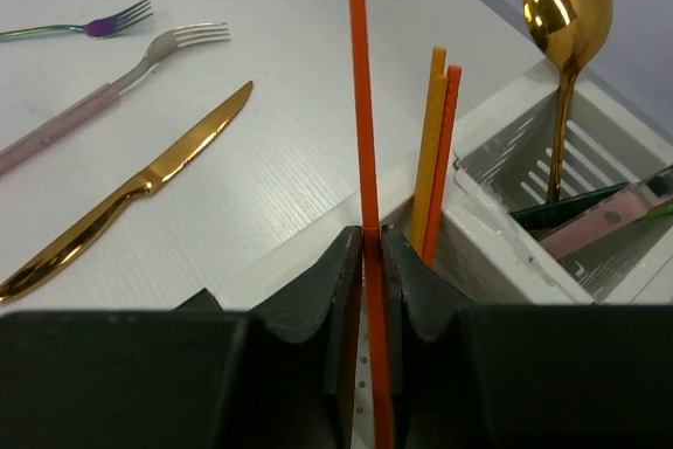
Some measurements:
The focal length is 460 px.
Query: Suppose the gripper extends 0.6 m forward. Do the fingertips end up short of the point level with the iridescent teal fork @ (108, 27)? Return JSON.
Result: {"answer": false}
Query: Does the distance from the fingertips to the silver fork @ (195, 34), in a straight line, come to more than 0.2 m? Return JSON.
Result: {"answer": true}
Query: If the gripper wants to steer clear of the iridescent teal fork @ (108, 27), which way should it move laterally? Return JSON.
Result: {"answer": "right"}
